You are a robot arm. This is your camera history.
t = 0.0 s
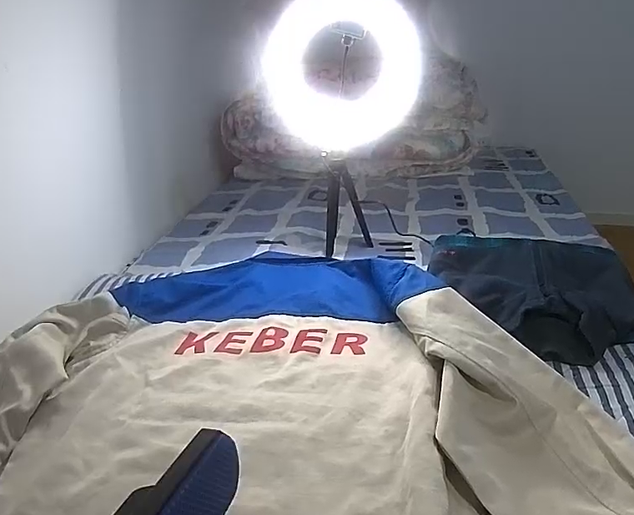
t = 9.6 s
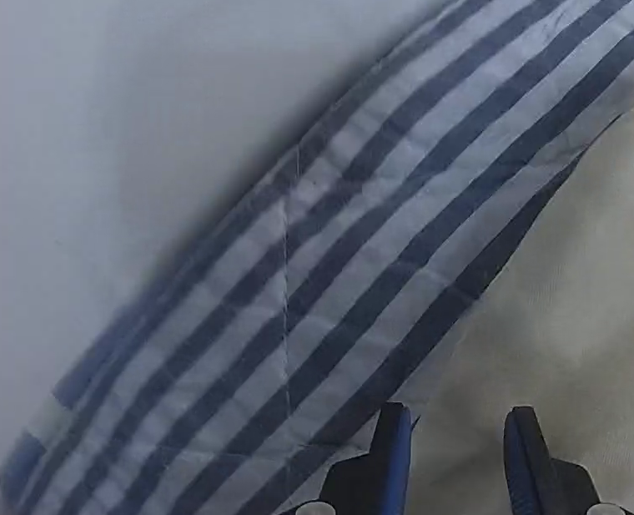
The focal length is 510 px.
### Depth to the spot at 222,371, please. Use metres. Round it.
The spot at 222,371 sits 0.2 m from the camera.

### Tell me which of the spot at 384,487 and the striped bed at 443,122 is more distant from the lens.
Comparing the spot at 384,487 with the striped bed at 443,122, the object at greater depth is the striped bed at 443,122.

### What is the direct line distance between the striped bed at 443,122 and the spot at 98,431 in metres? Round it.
The straight-line distance between the striped bed at 443,122 and the spot at 98,431 is 0.2 m.

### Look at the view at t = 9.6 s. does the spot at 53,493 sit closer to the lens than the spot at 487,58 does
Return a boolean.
false

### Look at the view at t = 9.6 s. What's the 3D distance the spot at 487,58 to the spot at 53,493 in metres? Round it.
The spot at 487,58 and the spot at 53,493 sit about 0.3 m from each other.

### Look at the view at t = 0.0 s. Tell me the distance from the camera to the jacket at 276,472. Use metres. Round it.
The range from the camera to the jacket at 276,472 is 0.5 m.

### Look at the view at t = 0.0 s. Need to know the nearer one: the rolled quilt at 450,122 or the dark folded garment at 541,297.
Of the dark folded garment at 541,297 and the rolled quilt at 450,122, the one nearer the lens is the dark folded garment.

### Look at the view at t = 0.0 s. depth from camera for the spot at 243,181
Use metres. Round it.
The picture puts the spot at 243,181 at a depth of 1.6 m.

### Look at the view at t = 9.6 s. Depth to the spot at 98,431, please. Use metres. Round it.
The distance between the lens and the spot at 98,431 is 0.2 m.

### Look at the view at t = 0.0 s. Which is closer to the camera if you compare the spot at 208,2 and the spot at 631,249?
Of the spot at 631,249 and the spot at 208,2, the one nearer the lens is the spot at 208,2.

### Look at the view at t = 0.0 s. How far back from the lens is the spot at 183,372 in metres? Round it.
The depth of the spot at 183,372 is 0.6 m.

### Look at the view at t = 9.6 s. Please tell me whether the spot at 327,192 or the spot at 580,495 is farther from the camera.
Comparing the spot at 580,495 and the spot at 327,192, the more distant object is the spot at 327,192.

